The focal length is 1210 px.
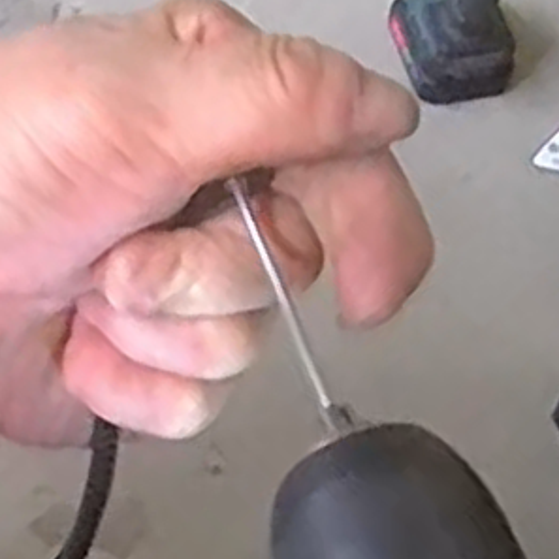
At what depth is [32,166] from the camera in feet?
0.72

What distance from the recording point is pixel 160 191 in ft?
0.73

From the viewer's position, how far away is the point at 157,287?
228mm

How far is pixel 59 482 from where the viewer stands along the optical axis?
723 mm

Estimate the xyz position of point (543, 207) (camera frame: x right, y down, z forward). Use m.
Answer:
(0.182, -0.050, 0.830)

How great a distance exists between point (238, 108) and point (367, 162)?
28 millimetres

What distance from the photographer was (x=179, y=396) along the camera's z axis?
24.2cm

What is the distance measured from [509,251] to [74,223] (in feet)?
2.00

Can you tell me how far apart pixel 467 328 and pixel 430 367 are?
0.116ft

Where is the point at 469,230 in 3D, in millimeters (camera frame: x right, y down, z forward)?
(127, -33, 805)

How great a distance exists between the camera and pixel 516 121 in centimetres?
87.2

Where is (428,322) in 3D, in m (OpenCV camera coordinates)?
(0.096, 0.028, 0.780)

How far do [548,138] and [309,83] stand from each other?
2.240ft

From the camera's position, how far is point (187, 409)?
0.24 meters

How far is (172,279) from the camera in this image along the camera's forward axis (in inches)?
8.96

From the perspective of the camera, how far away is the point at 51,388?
0.26m
